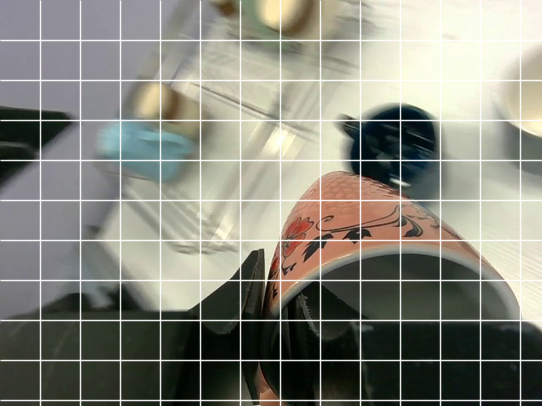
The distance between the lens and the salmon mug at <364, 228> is 10.1 cm.
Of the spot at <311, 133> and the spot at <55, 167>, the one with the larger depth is the spot at <55, 167>.
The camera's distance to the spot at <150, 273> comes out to 57.9 cm.
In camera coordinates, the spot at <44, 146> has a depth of 30.2 cm.
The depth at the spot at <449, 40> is 39.7 cm.
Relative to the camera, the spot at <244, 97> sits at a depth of 56.2 cm.
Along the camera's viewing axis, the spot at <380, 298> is 14.5 cm out.
